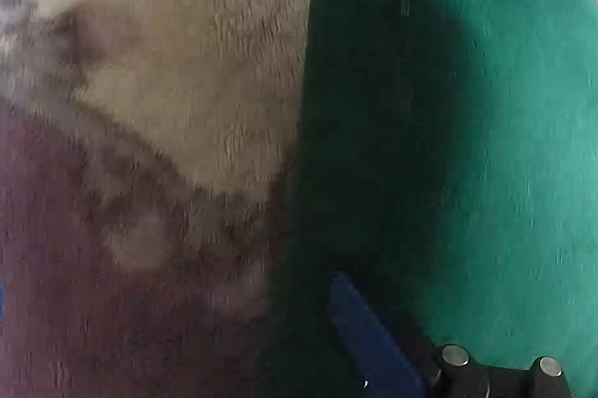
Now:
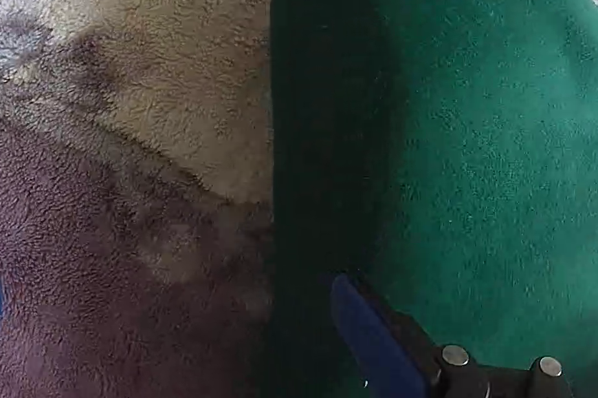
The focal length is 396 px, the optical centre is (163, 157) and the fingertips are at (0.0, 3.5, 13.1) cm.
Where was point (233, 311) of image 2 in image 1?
[200, 306]
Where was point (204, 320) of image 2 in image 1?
[169, 314]
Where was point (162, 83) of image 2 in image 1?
[143, 63]
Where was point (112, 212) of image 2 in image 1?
[80, 192]
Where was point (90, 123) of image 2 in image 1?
[66, 98]
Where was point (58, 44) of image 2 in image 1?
[43, 17]
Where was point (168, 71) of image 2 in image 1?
[151, 51]
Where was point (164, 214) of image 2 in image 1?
[133, 198]
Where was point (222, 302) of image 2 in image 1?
[190, 295]
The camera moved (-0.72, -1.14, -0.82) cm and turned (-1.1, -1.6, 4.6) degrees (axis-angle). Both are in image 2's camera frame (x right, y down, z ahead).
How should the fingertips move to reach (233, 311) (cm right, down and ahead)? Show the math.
In image 1: (200, 306)
Lens distortion: too large to triangulate
Estimated depth ≈ 18.8 cm
Right of the camera ≈ 3.5 cm
Down from the camera ≈ 7.9 cm
Offset = (right, down, depth) - fingertips = (3.5, 7.9, 18.8) - (0.0, 3.5, 13.1) = (3.5, 4.4, 5.7) cm
If I closed now, would that point be between the fingertips? no
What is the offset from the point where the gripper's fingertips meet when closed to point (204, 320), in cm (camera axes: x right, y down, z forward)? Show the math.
In image 1: (169, 314)
Lens distortion: too large to triangulate
Estimated depth ≈ 18.8 cm
Right of the camera ≈ 2.1 cm
Down from the camera ≈ 8.3 cm
Offset = (right, down, depth) - fingertips = (2.1, 8.3, 18.8) - (0.0, 3.5, 13.1) = (2.1, 4.8, 5.7) cm
If I closed now, would that point be between the fingertips? no
